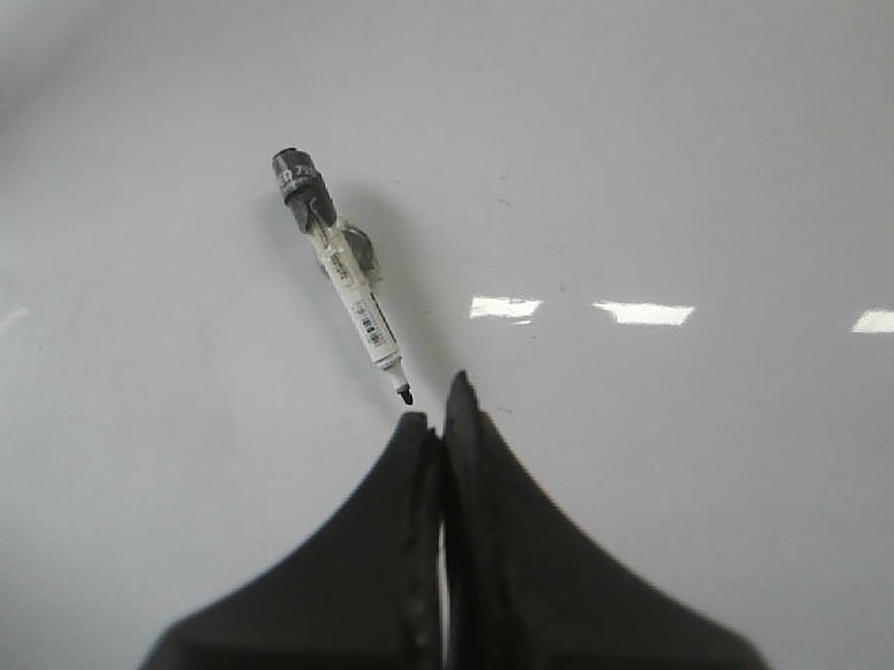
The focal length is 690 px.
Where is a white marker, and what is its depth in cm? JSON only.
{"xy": [302, 187], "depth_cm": 32.9}
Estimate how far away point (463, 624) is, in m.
0.087
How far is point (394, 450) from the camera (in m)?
0.096
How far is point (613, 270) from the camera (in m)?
0.363
